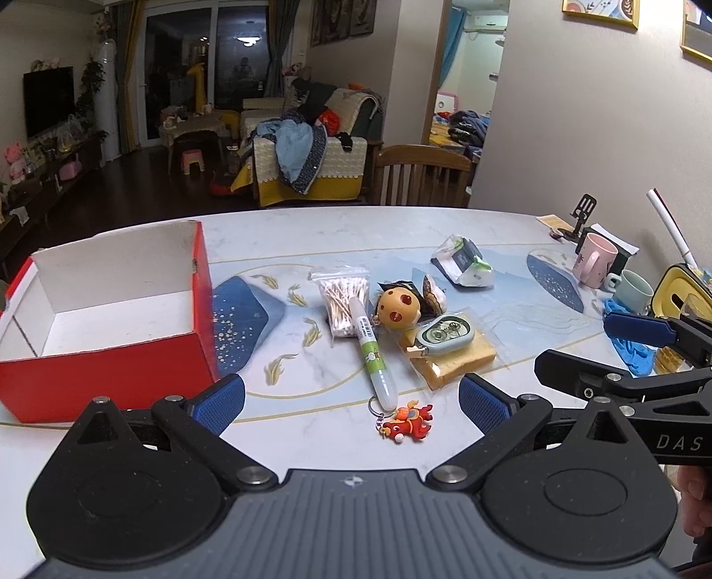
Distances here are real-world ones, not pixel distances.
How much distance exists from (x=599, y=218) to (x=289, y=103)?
3.37 metres

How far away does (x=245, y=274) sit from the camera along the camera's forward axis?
0.49 meters

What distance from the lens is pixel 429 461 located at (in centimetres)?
29.3

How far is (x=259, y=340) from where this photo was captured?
0.40 metres

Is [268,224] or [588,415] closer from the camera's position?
[588,415]

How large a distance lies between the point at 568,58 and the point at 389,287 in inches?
40.13

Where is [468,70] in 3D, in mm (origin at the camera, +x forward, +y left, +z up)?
(3671, -1634, 3198)

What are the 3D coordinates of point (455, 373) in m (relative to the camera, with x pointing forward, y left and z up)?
(0.367, -0.119, -0.085)

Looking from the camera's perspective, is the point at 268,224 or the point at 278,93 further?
the point at 278,93

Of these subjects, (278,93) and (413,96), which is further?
(278,93)

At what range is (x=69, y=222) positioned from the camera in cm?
201.1

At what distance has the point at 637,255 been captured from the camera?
64.6 cm

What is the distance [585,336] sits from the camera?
18.22 inches

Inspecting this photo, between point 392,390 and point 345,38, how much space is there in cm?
319.7

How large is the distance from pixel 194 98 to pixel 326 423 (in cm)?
487.7

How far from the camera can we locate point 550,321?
484 mm

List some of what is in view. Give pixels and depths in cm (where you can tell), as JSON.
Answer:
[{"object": "yellow case", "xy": [685, 290]}, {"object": "green oval case", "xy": [445, 334], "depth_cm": 37.5}, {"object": "white packet", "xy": [465, 263], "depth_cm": 52.5}, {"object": "red open box", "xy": [111, 356], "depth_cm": 22.4}, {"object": "green-and-white tube", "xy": [376, 361], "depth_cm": 35.5}, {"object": "green mug", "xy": [632, 290], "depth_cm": 47.2}]

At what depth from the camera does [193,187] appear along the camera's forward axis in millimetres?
2581
